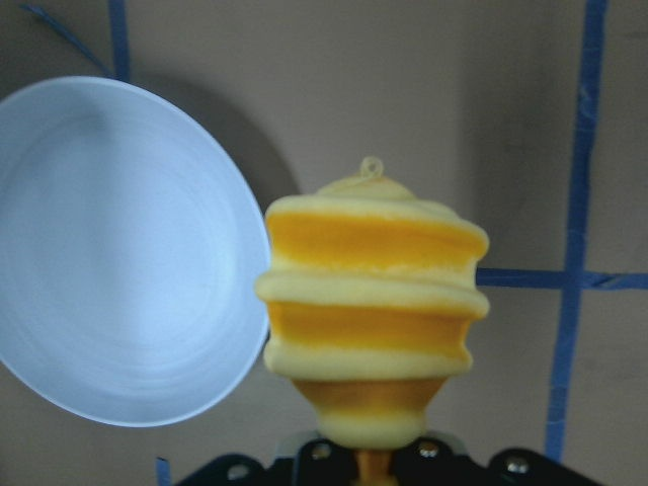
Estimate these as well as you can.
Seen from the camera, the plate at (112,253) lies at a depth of 28.6 cm.
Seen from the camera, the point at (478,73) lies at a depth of 22.9 cm.
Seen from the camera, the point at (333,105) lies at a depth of 24.4 cm.
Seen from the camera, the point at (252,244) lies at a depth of 26.4 cm.
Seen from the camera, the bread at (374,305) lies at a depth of 11.0 cm.
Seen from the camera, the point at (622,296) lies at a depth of 24.1 cm.
